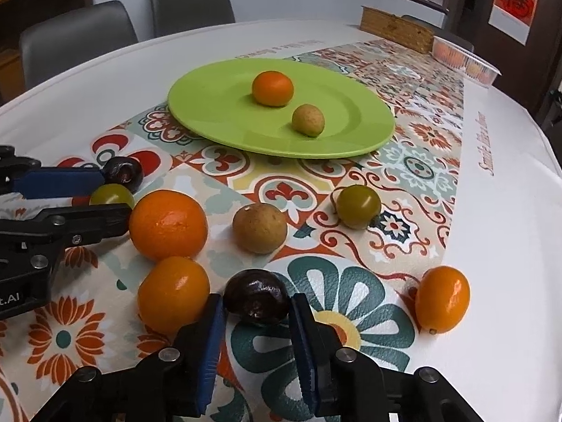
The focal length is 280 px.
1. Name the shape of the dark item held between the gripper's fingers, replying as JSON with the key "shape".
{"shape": "round"}
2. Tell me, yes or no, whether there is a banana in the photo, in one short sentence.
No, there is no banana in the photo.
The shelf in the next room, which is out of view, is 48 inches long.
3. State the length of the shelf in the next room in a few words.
48 inches
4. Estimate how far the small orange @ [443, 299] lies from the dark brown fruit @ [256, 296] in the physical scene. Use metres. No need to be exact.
approximately 0.09 meters
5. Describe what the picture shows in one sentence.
A gripper holds a dark round item over a patterned table covering, with orange, green and tan round items nearby and a green plate holding two more behind them.
